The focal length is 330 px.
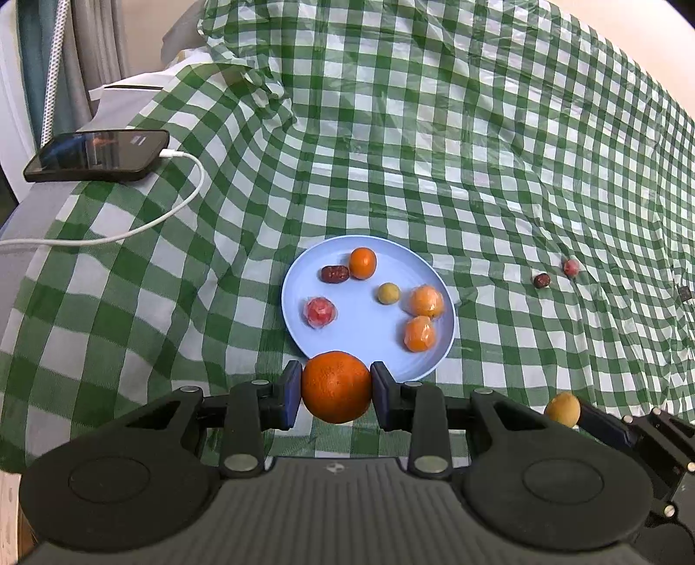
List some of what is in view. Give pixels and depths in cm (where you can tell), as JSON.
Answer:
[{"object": "yellowish fruit", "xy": [388, 292], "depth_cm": 36.6}, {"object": "dark date", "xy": [335, 273], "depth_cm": 37.3}, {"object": "red wrapped fruit", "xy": [319, 311], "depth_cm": 32.7}, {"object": "green-checked cloth", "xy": [435, 152], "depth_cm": 55.2}, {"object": "white cable", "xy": [175, 210]}, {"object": "blue plate", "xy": [369, 339], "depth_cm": 34.7}]

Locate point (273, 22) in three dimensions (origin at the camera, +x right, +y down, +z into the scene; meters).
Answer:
(-0.116, -0.478, 0.420)

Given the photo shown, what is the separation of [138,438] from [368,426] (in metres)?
0.261

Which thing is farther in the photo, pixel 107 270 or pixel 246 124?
pixel 246 124

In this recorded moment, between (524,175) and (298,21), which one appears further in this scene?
(524,175)

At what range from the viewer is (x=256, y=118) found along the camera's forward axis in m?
0.441

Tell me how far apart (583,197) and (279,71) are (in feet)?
2.286

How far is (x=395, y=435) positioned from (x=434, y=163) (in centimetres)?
47.8

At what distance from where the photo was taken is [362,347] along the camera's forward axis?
34.0cm

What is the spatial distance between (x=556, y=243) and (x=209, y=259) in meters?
0.570

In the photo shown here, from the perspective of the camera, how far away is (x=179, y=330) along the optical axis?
24.1 centimetres

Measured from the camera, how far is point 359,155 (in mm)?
552

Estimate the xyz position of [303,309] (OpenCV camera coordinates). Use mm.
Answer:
(-35, 20, 335)

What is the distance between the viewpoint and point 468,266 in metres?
0.433

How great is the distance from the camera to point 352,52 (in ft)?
1.533

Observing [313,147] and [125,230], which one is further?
[313,147]

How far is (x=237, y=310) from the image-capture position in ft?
1.072

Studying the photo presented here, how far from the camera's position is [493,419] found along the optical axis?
7.5cm
